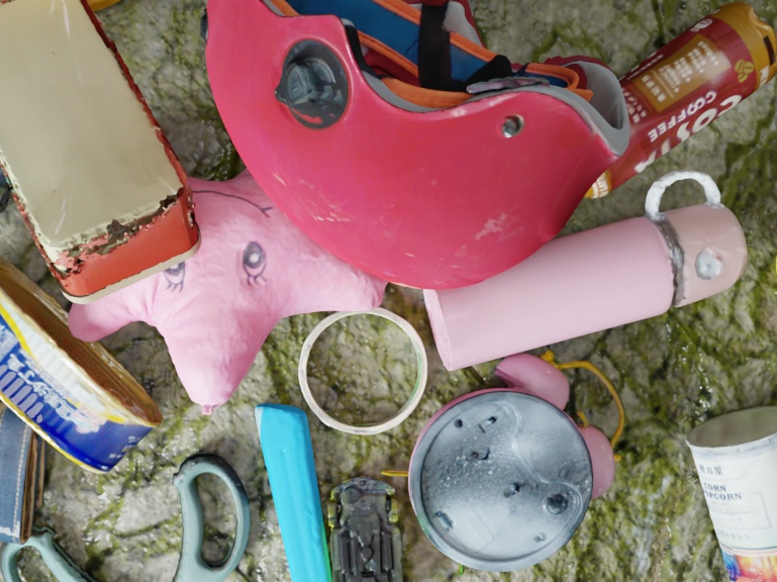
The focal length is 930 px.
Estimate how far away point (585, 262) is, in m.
0.556
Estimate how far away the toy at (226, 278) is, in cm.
56.6
